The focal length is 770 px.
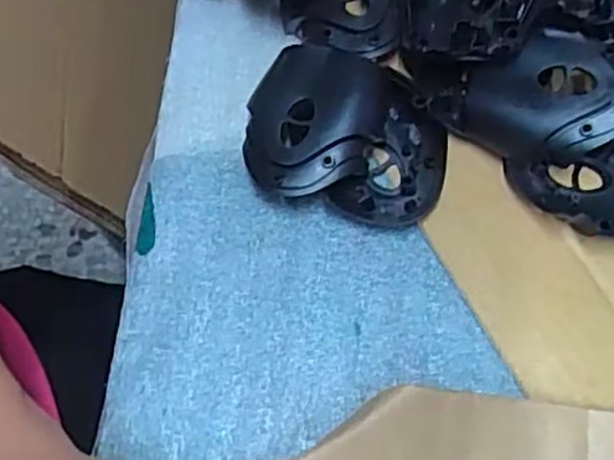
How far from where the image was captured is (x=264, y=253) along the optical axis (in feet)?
0.930

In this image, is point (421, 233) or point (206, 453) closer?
point (206, 453)

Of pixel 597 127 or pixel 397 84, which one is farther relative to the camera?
pixel 397 84

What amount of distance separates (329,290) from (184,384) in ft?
0.198

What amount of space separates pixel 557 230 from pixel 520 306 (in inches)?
1.26

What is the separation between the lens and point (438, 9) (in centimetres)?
29.7

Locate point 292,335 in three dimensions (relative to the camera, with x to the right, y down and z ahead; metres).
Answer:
(-0.005, 0.037, 0.272)

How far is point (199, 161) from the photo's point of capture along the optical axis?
29.7 centimetres

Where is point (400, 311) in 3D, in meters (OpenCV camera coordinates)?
(0.033, 0.029, 0.273)

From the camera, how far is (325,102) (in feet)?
0.902

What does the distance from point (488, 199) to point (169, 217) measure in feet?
0.391

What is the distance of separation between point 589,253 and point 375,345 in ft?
0.273

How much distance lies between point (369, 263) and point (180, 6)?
0.450 ft

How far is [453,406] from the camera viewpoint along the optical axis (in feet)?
0.778

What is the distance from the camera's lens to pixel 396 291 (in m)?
0.277

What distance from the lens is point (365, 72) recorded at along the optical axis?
28.5 cm

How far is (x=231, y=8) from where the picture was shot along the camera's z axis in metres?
0.323

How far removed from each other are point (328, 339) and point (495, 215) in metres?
0.076

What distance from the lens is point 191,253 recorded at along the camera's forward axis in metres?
0.285

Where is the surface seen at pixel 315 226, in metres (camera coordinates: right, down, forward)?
(0.003, -0.001, 0.286)
